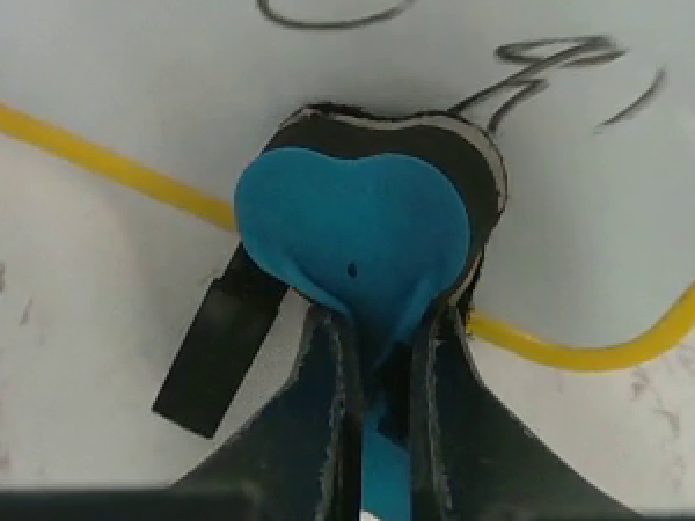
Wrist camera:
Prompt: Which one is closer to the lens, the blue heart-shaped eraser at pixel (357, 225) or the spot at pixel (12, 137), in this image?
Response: the blue heart-shaped eraser at pixel (357, 225)

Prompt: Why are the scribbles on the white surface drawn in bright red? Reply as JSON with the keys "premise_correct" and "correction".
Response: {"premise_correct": false, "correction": "The scribbles are dark grey or black, not bright red."}

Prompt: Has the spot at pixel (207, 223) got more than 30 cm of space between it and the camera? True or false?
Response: false

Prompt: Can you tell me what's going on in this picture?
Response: Dark gripper fingers are at a blue, heart-shaped eraser with a dark underside, which sits over the yellow edge of a white board with some dark scribbles on it.

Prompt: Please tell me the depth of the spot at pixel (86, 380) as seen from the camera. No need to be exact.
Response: 19 cm

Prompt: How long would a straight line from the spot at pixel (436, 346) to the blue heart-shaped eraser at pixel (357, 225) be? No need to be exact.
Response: 2 cm

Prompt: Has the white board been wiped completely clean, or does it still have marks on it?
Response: Still marked

